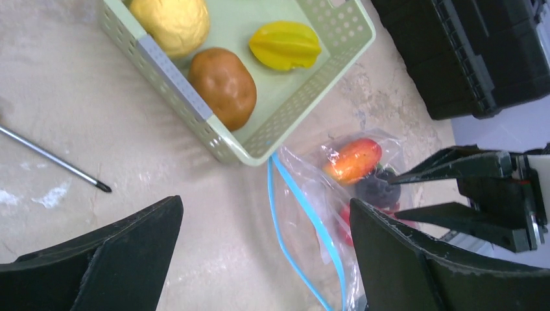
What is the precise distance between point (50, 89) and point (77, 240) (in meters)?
0.23

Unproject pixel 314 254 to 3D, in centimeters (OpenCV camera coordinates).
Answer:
(5.1, 13.9, 39.4)

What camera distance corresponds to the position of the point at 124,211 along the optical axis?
0.27 metres

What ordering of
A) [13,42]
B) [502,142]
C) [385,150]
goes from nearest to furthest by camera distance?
[13,42] → [385,150] → [502,142]

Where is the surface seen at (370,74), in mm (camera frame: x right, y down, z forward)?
(173, -155, 524)

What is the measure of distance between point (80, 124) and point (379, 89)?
18.76 inches

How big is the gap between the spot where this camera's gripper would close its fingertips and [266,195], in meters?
0.21

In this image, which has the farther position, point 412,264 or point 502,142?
point 502,142

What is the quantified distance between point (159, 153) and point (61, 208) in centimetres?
9.6

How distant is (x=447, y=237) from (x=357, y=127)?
1.157 feet

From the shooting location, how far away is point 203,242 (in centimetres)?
30.8

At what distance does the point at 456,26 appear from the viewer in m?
0.48

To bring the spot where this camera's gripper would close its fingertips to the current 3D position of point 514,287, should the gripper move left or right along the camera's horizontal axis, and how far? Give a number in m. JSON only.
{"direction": "right", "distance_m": 0.046}

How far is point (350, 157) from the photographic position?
395 millimetres

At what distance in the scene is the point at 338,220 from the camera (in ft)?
1.40

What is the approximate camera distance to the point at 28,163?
0.23 meters

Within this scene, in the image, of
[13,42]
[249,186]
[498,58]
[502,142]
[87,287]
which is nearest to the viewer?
[87,287]

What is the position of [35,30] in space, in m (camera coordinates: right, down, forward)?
(-0.217, -0.113, 0.247)

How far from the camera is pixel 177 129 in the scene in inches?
12.07

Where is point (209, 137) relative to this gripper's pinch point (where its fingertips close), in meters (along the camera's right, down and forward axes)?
(-0.065, -0.044, 0.146)

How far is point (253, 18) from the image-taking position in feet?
1.26

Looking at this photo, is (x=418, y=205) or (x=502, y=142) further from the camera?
(x=502, y=142)

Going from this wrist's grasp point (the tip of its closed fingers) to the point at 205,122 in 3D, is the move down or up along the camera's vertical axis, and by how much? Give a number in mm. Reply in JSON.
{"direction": "up", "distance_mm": 54}

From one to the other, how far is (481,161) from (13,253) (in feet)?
1.33

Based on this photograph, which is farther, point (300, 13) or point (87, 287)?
point (300, 13)

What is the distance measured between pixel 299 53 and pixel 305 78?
6.3 centimetres

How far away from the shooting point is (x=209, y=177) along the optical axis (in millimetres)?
321
